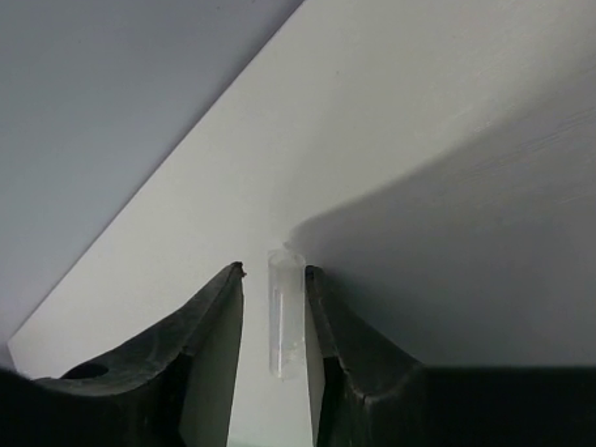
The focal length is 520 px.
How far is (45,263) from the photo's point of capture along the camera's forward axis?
1.004 ft

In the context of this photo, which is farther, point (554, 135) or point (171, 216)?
point (171, 216)

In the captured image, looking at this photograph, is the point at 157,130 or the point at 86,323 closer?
the point at 157,130

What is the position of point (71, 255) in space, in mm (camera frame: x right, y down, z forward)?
(-141, 20, 316)

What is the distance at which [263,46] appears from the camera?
145mm

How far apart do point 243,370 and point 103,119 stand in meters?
0.11

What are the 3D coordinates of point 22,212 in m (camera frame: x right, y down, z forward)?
(-0.109, -0.004, 0.200)

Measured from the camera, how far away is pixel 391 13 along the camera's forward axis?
0.11 metres

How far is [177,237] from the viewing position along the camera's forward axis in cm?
21.8

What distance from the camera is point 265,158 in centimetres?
15.7

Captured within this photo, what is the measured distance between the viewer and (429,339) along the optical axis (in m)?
0.12

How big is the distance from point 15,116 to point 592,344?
13.9 cm

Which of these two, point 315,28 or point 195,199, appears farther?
point 195,199

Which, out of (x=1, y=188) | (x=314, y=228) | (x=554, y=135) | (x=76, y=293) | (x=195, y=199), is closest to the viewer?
(x=554, y=135)

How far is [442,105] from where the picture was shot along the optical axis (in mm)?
106

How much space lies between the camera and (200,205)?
0.643ft

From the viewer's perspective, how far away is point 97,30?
10.6 centimetres

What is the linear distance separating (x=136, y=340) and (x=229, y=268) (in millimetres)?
53

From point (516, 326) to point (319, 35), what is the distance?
8.2cm

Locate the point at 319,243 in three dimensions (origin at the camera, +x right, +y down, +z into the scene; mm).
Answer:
(6, 6, 148)

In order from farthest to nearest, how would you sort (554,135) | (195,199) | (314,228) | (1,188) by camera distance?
(195,199)
(1,188)
(314,228)
(554,135)

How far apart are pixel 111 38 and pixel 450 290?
0.09 m
